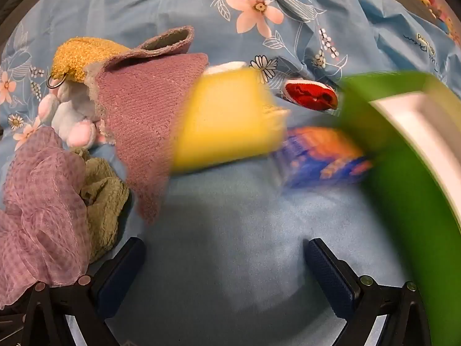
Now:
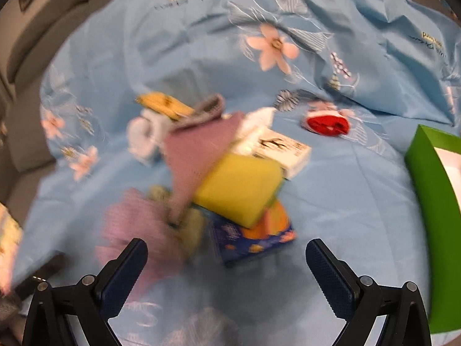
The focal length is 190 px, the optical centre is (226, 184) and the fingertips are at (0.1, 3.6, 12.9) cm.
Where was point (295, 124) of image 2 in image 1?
[270, 93]
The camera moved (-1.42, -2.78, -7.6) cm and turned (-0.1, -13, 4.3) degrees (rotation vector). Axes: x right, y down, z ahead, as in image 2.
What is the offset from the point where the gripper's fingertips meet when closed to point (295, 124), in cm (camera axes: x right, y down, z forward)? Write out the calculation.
In image 1: (270, 93)
Lens distortion: too large to triangulate
Depth by eye ≈ 28.1 cm
Right of the camera ≈ 11.0 cm
Down from the camera ≈ -9.6 cm
Offset = (right, down, depth) - fingertips = (11.0, -9.6, 28.1) - (0.1, 3.6, 12.9) = (10.9, -13.2, 15.2) cm
Would the fingertips close on that exact spot? no
